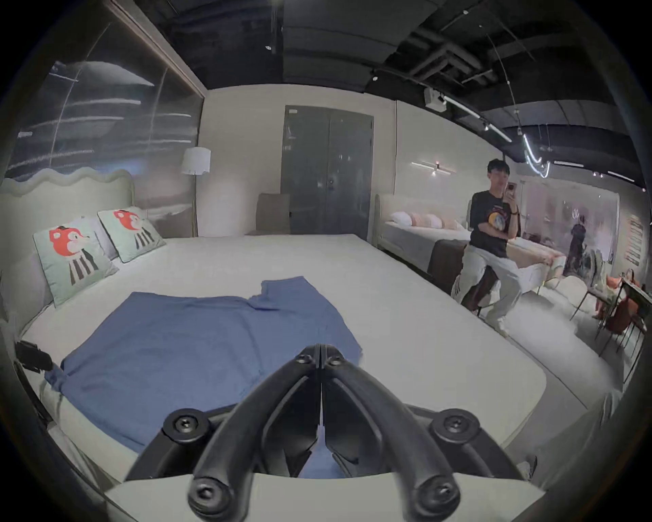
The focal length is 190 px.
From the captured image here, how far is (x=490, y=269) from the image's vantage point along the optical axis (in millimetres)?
1105

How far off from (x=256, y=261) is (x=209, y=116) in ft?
10.038

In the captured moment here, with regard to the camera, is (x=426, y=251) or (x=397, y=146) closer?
(x=426, y=251)

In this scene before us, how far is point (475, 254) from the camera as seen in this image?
1.145m

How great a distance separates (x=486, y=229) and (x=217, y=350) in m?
1.675

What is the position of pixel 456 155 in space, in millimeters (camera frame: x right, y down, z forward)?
(2666, -2174, 2977)

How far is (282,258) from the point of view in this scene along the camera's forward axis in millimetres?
859

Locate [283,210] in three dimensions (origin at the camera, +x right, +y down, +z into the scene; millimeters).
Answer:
(-463, -557, 1996)

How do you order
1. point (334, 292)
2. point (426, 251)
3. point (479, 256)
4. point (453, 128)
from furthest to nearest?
1. point (453, 128)
2. point (426, 251)
3. point (479, 256)
4. point (334, 292)

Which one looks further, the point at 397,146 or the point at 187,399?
the point at 397,146

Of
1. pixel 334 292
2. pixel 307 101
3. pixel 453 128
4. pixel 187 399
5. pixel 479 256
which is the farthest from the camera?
pixel 453 128

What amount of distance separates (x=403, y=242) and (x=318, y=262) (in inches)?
72.09

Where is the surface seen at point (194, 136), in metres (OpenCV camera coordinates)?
(-2.002, -1.903, 2.064)

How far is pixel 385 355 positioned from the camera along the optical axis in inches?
12.84

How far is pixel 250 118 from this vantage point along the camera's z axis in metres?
2.277

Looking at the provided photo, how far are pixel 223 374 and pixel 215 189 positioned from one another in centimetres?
301.7

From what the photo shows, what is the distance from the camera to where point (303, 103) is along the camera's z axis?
91.83 inches

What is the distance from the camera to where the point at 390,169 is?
2.923 m

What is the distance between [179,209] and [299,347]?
8.744ft

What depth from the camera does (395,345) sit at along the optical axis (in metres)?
0.352

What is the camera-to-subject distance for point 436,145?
2861 millimetres

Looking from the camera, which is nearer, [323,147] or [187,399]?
[187,399]

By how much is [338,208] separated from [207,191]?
210.4 centimetres
